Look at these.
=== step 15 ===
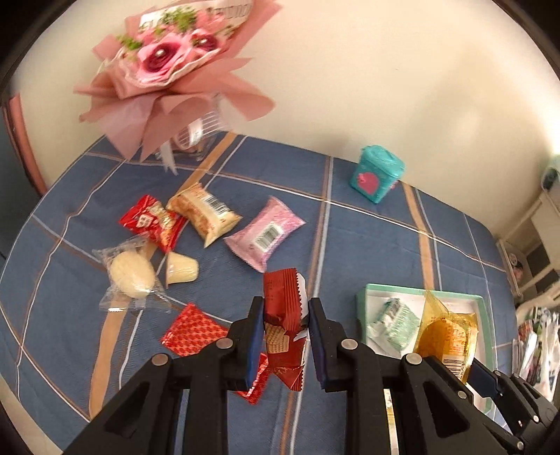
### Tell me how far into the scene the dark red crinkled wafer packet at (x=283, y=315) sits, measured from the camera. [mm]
Close to 109 mm.

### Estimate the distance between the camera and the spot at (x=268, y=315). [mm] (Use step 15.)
Around 111 mm.

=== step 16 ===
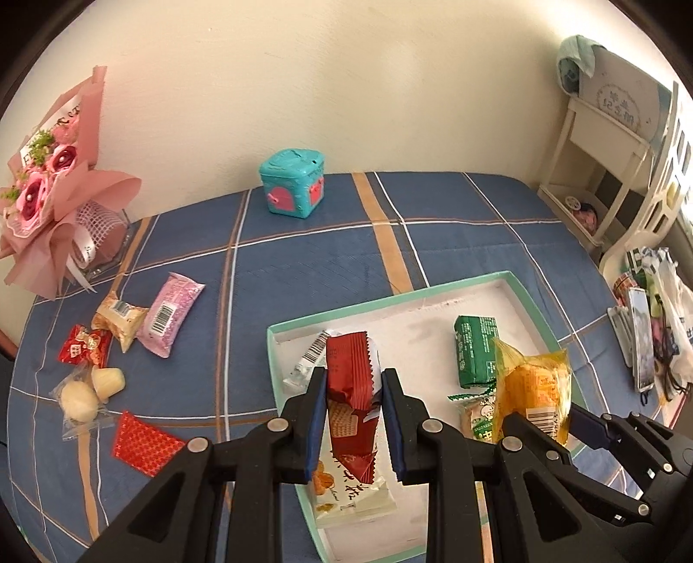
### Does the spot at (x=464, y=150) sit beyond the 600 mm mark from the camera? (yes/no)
no

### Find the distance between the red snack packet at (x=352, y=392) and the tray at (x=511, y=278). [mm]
Close to 275 mm.

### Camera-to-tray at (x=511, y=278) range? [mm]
The camera is 286 mm from the tray at (x=511, y=278).

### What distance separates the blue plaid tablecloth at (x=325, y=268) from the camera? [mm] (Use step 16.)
319 mm or so.

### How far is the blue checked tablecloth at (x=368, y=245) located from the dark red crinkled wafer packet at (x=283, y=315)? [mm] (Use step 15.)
Somewhere around 252 mm.

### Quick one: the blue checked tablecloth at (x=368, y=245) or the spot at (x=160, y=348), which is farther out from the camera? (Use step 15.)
The more distant is the blue checked tablecloth at (x=368, y=245).

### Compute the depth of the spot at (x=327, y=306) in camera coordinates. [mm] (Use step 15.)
About 257 mm from the camera.

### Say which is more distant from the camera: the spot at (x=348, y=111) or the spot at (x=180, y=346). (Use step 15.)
The more distant is the spot at (x=348, y=111).

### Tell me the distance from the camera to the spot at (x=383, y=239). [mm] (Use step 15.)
334 mm, roughly.

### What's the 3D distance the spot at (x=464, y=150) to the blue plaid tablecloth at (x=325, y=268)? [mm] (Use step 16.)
Approximately 402 mm.

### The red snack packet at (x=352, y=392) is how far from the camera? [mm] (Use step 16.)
The depth is 109 mm.

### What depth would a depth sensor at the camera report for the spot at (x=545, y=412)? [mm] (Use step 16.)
It's about 112 mm away.

